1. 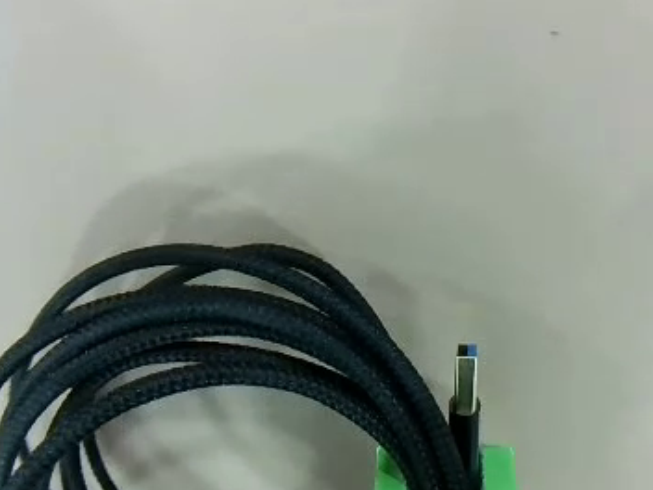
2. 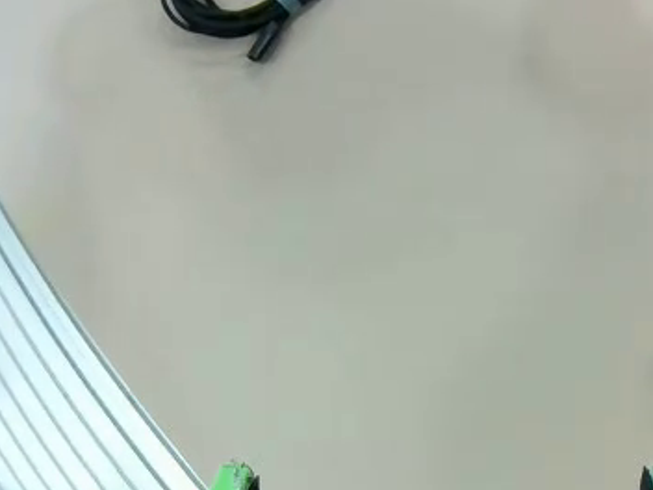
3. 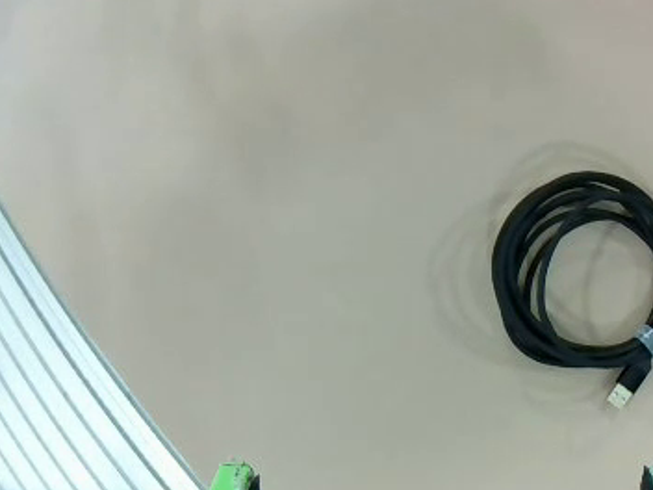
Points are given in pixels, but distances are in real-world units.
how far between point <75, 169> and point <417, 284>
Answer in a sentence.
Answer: The estimated distance from point <417, 284> to point <75, 169> is 28.8 cm.
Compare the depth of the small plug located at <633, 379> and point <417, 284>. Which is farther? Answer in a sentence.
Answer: Comparing the small plug located at <633, 379> with point <417, 284>, the object at greater depth is point <417, 284>.
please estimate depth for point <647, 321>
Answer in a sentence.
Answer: In camera coordinates, point <647, 321> has a depth of 37.6 cm.
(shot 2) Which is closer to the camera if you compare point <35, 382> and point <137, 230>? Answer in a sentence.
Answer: Of point <35, 382> and point <137, 230>, the one in front from the camera's view is point <137, 230>.
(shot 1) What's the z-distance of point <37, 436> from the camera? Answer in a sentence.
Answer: The distance from the camera to point <37, 436> is 15.5 cm.
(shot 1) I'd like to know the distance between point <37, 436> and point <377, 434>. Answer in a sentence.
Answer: Measured point to point, point <37, 436> and point <377, 434> are 9.0 cm apart.
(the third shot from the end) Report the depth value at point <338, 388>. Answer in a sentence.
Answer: Point <338, 388> sits 12.5 cm from the camera.
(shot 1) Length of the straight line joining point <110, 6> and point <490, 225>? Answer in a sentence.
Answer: The Euclidean distance from point <110, 6> to point <490, 225> measures 10.6 cm.
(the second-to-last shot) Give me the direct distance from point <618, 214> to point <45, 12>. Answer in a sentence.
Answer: The distance separating point <618, 214> and point <45, 12> is roughly 51.0 cm.
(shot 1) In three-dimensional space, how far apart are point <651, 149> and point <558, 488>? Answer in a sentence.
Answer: A string stretched from point <651, 149> to point <558, 488> would measure 9.4 cm.
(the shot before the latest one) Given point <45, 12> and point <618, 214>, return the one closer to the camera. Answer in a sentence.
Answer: In the depth comparison of point <45, 12> and point <618, 214>, the closer one is point <618, 214>.
